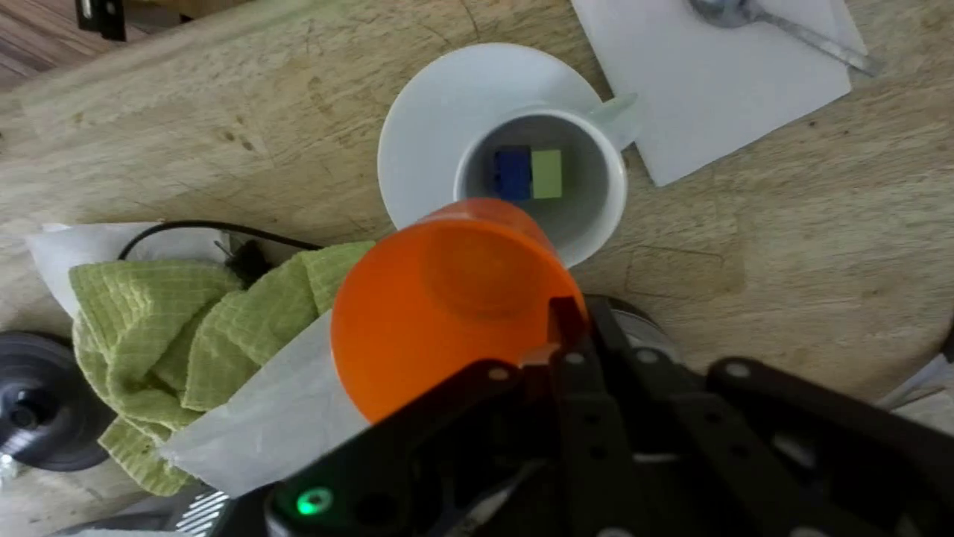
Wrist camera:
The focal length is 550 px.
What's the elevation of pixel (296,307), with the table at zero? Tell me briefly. Its height is 33 mm.
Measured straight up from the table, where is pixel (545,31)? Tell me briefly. Its height is 0 mm.
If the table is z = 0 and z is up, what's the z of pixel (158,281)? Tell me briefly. It's 32 mm up.
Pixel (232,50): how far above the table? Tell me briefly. Its height is 0 mm.
